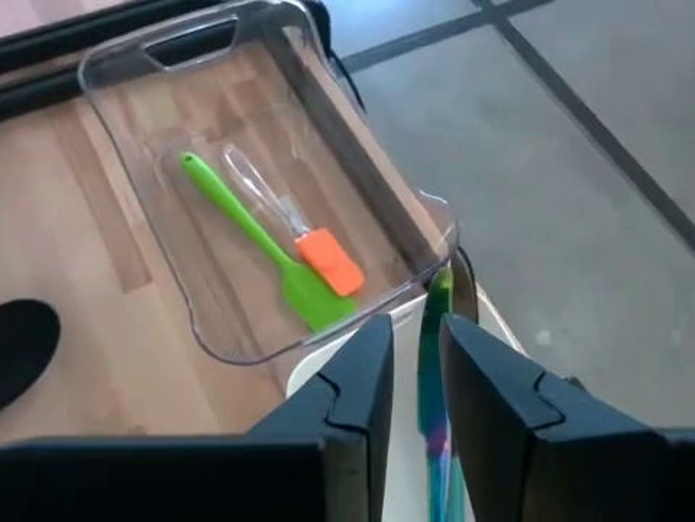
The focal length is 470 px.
How far away from the viewer does the surface at <475, 421> sit? Use millimetres.
The surface at <475, 421> sits about 82 mm away.
What's the camera's distance to the surface at <624, 282>? Use millimetres.
The surface at <624, 282> sits about 1326 mm away.
For the surface at <47, 384> and the surface at <393, 106>, which is farther from the camera?
Farther: the surface at <393, 106>
